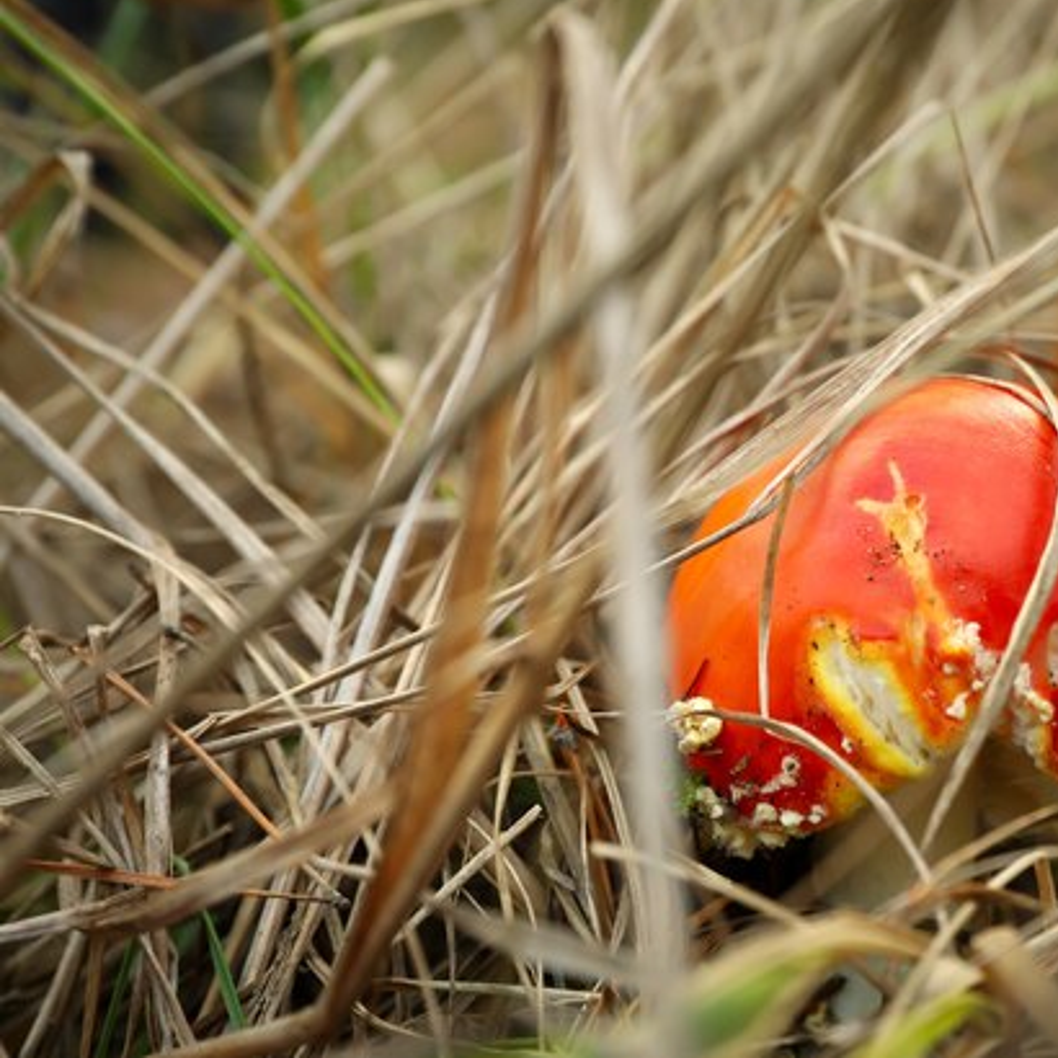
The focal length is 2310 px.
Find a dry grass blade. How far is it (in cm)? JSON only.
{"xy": [625, 527], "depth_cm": 23.4}
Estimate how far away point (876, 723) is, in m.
0.298
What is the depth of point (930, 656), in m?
0.295
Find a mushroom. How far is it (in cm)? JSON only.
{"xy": [938, 615], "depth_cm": 29.7}
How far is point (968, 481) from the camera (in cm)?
30.6
